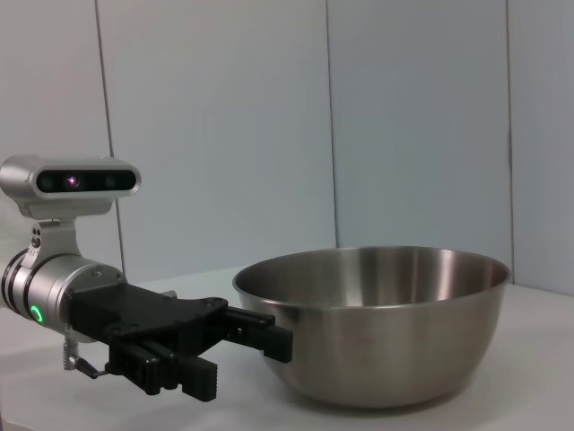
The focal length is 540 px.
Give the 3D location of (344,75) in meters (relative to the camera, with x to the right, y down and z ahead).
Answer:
(0.095, -0.259, 1.001)

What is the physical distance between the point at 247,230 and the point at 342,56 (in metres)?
0.364

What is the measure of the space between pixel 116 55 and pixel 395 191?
1.610ft

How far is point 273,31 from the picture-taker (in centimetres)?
95.5

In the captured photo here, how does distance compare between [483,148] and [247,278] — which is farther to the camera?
[483,148]

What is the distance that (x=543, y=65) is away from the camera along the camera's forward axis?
2.173 feet

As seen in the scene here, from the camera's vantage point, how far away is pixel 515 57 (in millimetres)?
697

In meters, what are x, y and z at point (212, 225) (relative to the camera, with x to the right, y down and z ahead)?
(-0.139, 0.015, 0.928)

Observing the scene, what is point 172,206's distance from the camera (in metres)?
0.889

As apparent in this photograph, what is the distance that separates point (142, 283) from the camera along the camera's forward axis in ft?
2.860

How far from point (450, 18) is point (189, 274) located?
56.6 cm

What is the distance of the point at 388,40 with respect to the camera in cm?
89.2

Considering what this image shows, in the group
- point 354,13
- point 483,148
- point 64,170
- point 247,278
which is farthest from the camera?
point 354,13

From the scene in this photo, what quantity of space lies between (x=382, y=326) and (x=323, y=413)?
0.318 ft

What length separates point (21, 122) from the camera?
767 millimetres

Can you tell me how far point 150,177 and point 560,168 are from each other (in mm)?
587

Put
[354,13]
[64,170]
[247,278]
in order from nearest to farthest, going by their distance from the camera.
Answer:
[64,170] → [247,278] → [354,13]

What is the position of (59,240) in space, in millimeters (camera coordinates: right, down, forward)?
(-166, 17, 390)

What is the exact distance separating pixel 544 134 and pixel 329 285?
34.4cm

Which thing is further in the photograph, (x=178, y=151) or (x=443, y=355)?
(x=178, y=151)

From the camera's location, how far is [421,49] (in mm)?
833

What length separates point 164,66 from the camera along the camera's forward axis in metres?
0.861
